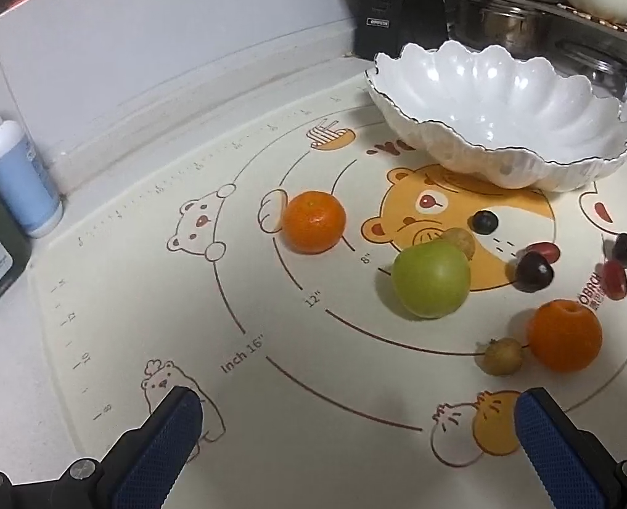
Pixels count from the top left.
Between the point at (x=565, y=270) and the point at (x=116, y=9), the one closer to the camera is the point at (x=565, y=270).
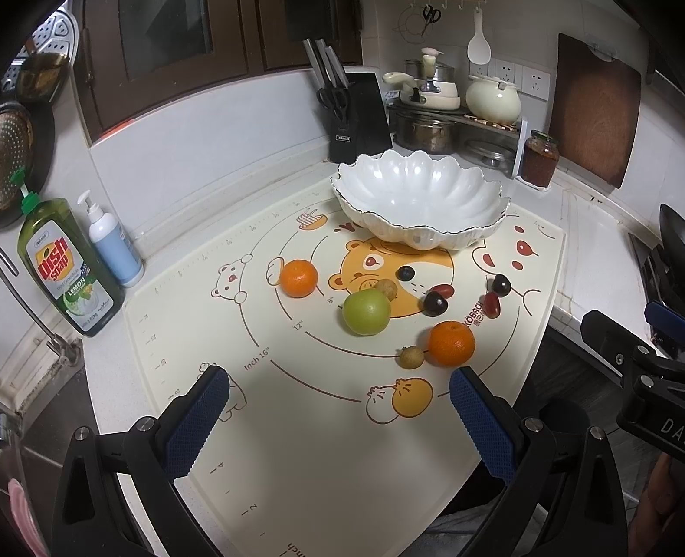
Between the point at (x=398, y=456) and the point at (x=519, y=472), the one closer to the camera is the point at (x=519, y=472).
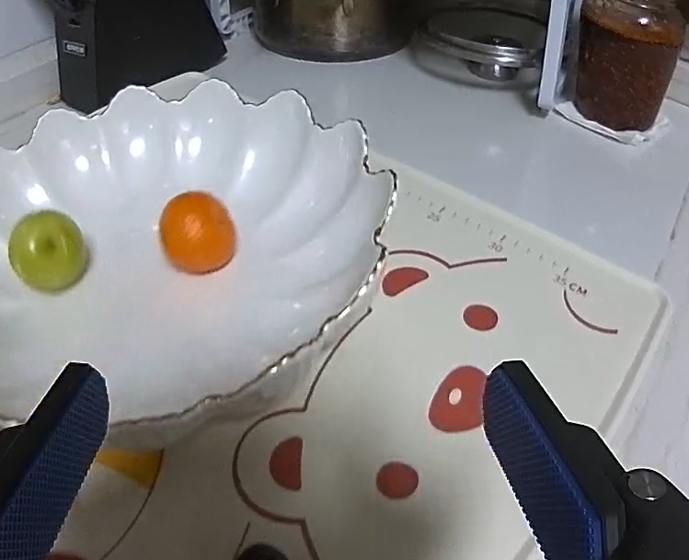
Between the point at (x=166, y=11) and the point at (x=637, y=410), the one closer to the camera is the point at (x=637, y=410).
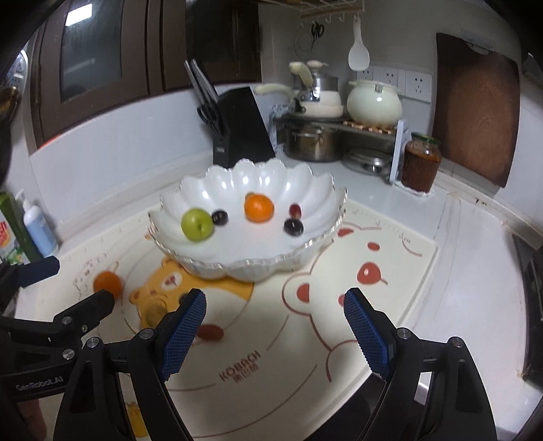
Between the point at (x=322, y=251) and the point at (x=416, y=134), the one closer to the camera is the point at (x=322, y=251).
